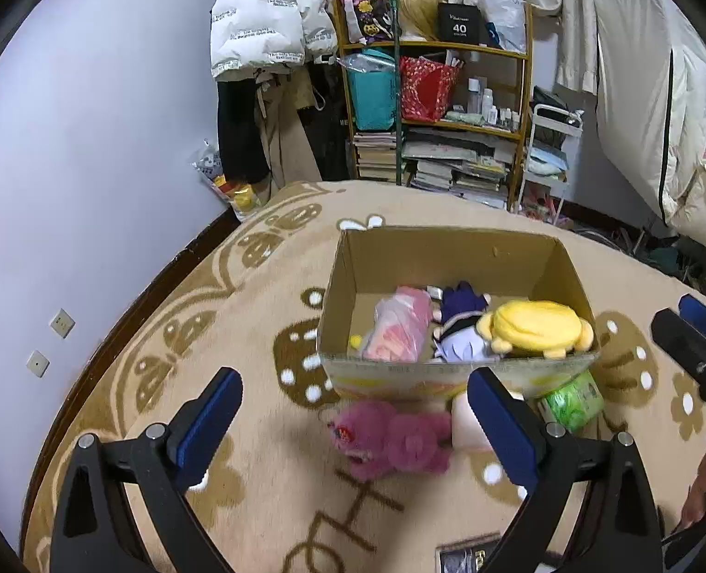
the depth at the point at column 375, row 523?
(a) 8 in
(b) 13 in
(a)
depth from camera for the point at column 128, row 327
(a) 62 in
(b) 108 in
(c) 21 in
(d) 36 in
(d)
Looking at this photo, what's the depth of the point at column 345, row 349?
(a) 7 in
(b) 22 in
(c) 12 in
(c)
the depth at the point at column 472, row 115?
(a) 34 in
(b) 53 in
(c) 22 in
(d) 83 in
(a)
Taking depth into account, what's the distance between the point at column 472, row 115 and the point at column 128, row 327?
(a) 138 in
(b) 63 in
(b)
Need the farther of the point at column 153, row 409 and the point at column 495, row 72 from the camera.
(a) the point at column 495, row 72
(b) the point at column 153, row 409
(a)
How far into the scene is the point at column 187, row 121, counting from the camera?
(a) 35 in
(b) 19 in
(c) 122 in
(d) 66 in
(a)
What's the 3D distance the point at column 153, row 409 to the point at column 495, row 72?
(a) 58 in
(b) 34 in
(a)
